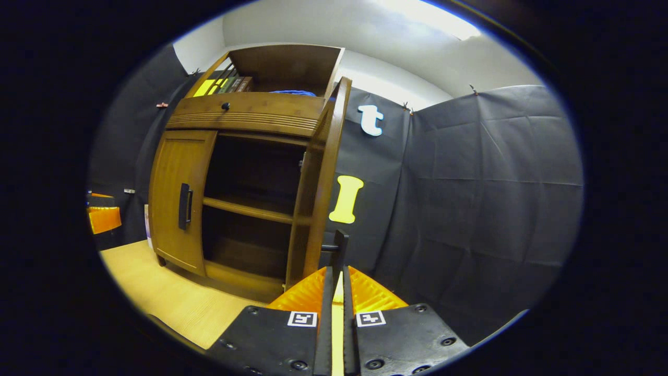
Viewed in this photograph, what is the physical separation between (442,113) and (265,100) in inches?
41.98

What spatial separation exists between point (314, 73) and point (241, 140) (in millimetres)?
623

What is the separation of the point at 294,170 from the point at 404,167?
2.562 ft

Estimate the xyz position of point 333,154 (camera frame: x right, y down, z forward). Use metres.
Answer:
(-0.001, -0.033, 0.129)

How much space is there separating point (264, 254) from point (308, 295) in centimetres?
73.8

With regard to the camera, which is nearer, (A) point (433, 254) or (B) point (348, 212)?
(A) point (433, 254)

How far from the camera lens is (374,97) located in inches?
42.82

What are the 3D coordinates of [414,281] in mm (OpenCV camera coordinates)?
(475, 601, 781)

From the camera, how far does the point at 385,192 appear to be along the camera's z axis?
110.9cm

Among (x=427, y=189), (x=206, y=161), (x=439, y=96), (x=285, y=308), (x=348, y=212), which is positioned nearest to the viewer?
(x=285, y=308)

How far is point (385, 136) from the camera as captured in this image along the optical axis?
1.088 m

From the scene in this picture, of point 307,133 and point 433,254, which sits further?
point 433,254

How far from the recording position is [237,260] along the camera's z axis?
55.4 cm

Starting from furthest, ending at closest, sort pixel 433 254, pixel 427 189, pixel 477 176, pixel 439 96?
pixel 439 96
pixel 427 189
pixel 433 254
pixel 477 176

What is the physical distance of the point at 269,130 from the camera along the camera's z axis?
37.9cm

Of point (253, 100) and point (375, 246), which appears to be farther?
point (375, 246)

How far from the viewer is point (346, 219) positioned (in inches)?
41.79

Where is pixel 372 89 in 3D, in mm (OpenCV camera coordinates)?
(350, -1089, 1254)

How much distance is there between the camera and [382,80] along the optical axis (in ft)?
5.200

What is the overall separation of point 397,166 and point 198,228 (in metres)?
1.185

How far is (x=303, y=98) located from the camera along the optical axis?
1.317 ft

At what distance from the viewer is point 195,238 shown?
34.6cm

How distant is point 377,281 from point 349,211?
0.669 meters
